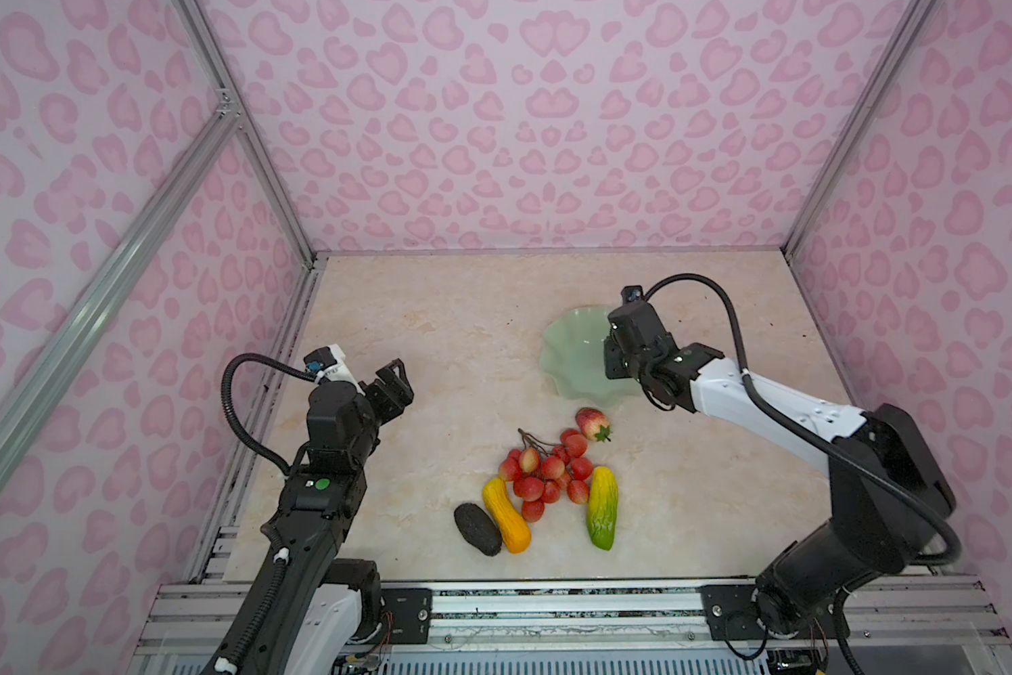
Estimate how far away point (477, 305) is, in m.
1.135
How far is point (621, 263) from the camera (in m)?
1.220
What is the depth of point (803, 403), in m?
0.524
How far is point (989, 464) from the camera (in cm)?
76.4
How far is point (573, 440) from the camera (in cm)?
87.5
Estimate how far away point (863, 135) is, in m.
0.998
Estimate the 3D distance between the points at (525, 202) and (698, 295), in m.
0.447
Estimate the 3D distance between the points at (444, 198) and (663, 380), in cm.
71.0
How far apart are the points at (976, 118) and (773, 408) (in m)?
0.654
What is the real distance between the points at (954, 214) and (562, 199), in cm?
70.4
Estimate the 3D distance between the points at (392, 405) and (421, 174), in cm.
56.8
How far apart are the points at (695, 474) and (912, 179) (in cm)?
65.0
